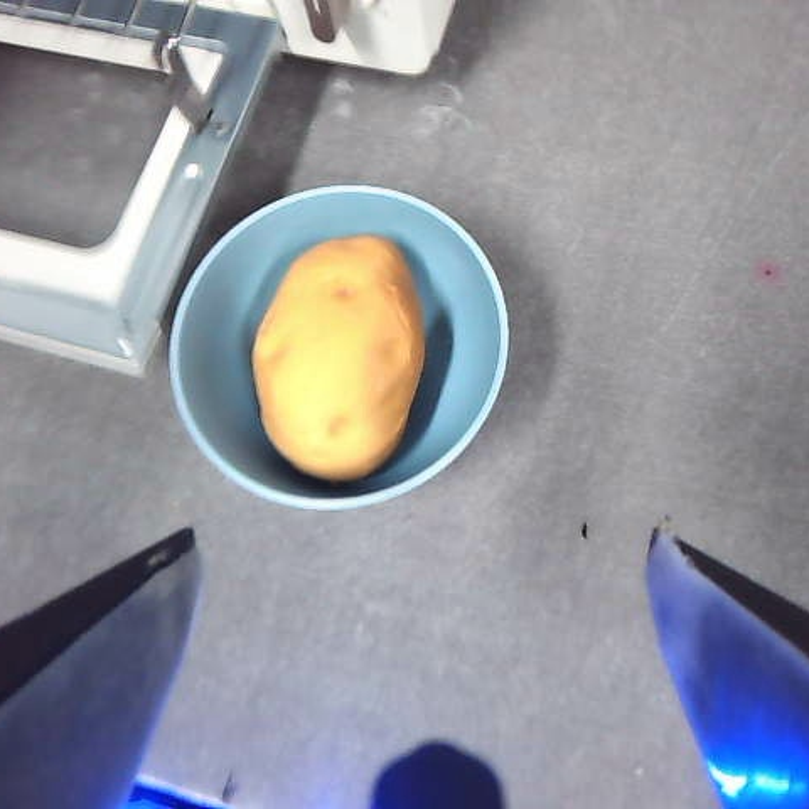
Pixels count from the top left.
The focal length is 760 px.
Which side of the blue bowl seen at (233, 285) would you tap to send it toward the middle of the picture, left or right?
left
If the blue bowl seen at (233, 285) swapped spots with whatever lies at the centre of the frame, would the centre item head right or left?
left
